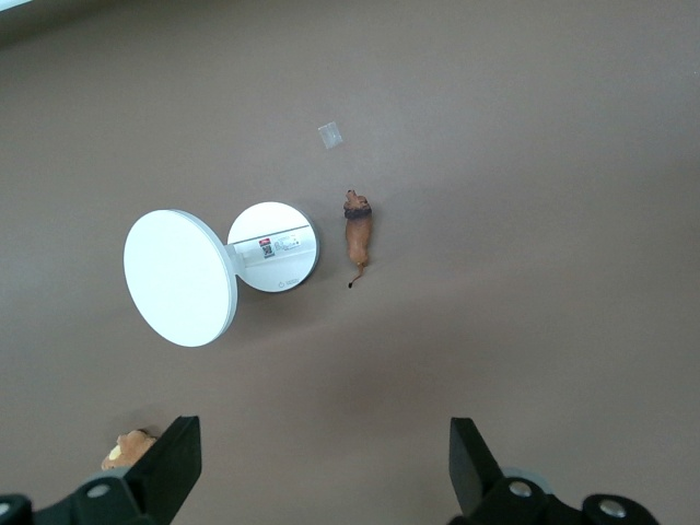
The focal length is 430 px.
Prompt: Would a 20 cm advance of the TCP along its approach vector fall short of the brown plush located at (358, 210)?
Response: Yes

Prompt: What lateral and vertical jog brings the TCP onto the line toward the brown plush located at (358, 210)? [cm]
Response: Right: 1.5 cm; up: 9.9 cm

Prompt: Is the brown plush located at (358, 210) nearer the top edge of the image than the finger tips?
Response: Yes

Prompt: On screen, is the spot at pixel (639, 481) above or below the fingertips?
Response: Below

